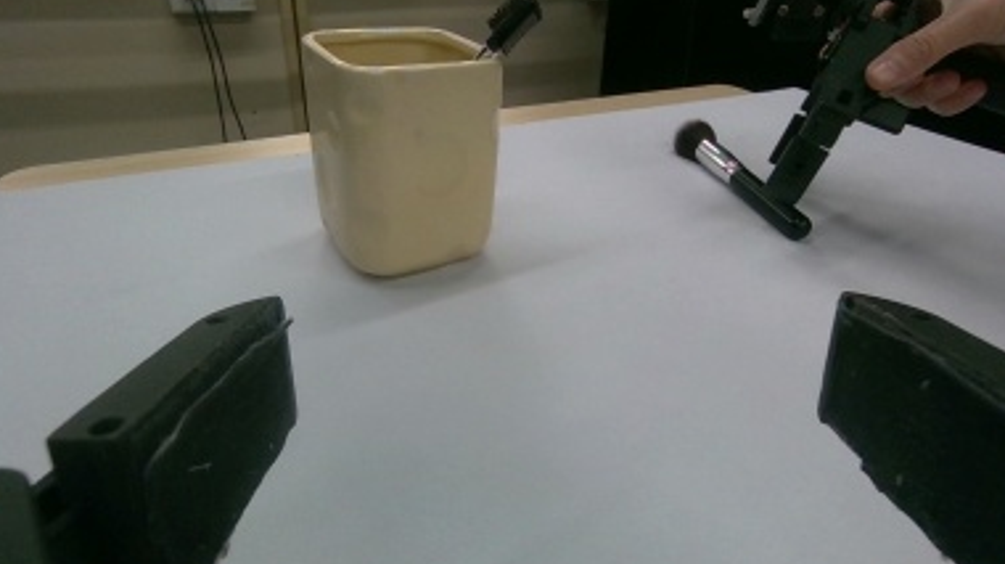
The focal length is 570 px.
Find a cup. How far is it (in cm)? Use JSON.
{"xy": [403, 149], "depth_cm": 25.9}
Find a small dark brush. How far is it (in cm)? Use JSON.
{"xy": [509, 25], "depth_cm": 25.7}
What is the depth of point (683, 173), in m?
0.449
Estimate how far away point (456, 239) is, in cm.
30.3
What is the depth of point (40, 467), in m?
0.193
